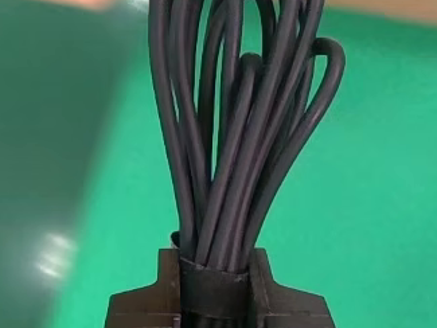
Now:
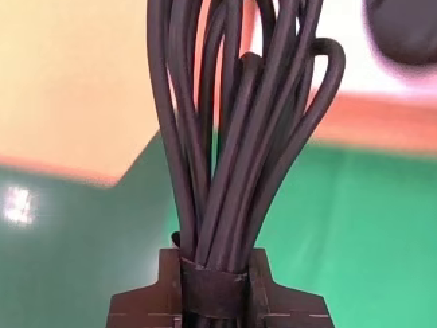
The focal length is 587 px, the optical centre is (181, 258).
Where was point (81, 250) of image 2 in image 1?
[26, 105]
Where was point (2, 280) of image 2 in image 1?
out of view
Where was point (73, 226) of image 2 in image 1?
[21, 81]
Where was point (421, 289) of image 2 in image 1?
[356, 132]
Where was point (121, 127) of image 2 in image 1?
out of view
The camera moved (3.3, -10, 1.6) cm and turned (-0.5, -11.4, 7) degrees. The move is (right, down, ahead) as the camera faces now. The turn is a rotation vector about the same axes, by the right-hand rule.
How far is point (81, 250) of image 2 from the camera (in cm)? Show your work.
Match in image 1: (26, 105)
Lens distortion: small
Corrected for the turn = (26, 105) rotated by (0.5, 11.4, -7) degrees = (129, 117)
Parallax in y = 117 - 250 = -133 px
Pixels from centre = 117 - 258 = -141 px
Depth = (focal length * move down - pixels from centre * move ahead) / parallax = (587 * (-10) - (-141) * 1.6) / (-133) = (-5870 - (-225.6)) / (-133) = -5644.4 / (-133) = 42.4 cm
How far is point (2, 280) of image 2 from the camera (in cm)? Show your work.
Match in image 1: out of view, so can't triangulate
Depth: about 49.3 cm
